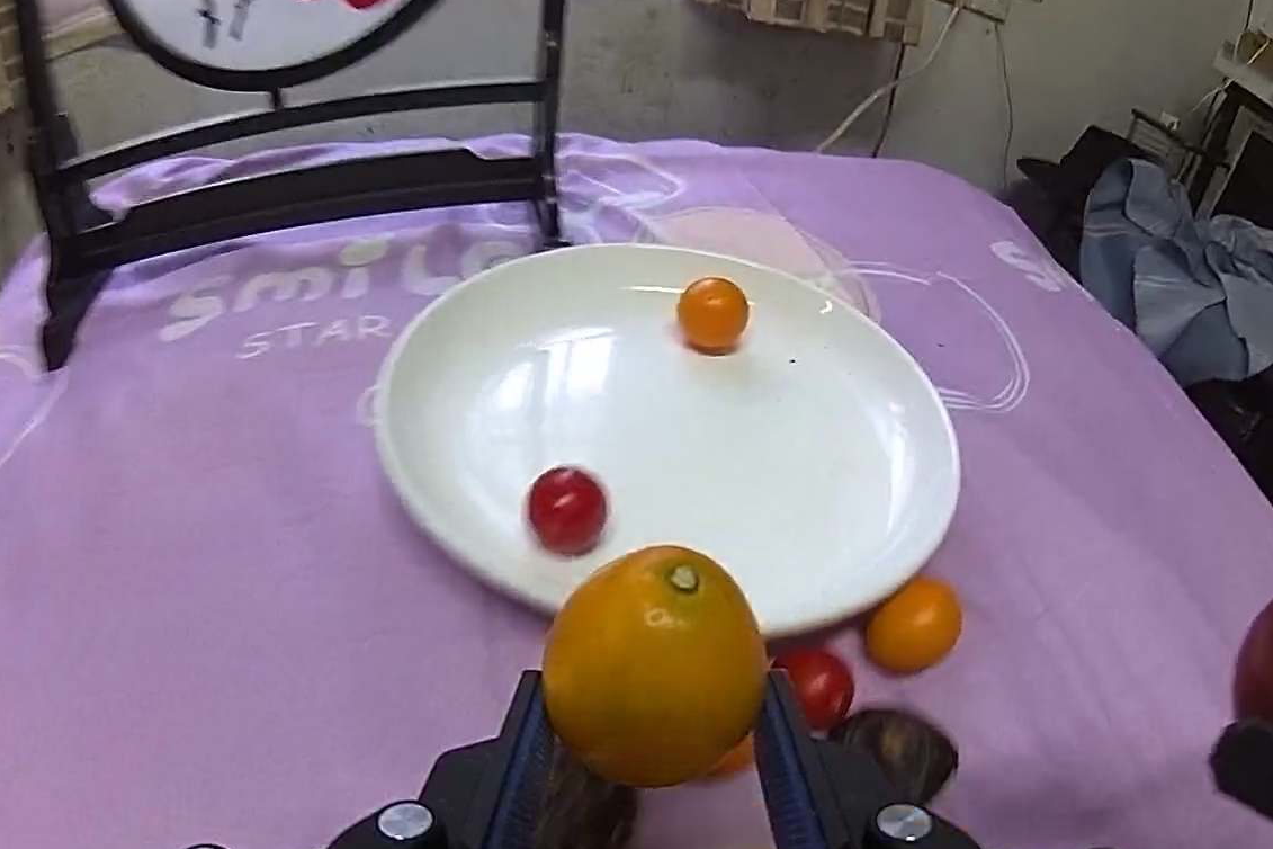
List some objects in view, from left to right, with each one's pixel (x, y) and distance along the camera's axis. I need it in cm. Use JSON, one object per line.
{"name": "red cherry tomato", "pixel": [566, 507], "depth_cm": 24.6}
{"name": "white plate", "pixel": [815, 461], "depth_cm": 31.6}
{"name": "red cherry tomato", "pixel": [823, 684], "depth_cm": 22.0}

